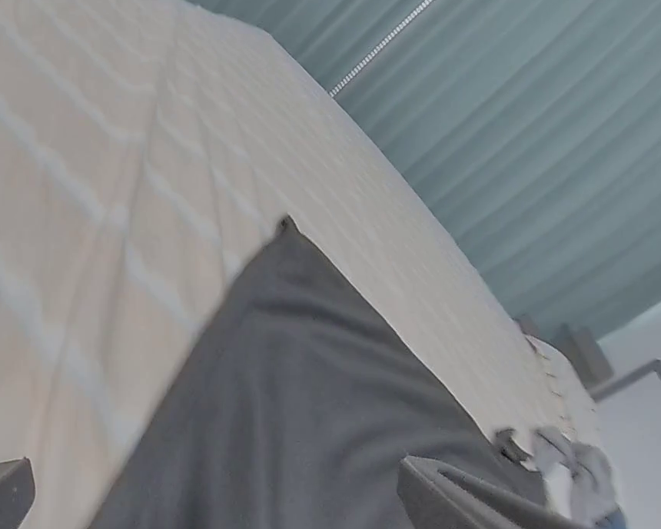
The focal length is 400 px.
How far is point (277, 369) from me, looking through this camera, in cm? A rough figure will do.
Around 24 centimetres.
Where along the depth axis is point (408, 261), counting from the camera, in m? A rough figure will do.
Around 0.68 metres.
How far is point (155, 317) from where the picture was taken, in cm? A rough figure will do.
That's 19 centimetres.
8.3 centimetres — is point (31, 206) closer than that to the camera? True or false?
False
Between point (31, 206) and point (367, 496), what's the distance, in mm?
That's roughly 265 millimetres.
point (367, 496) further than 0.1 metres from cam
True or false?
True
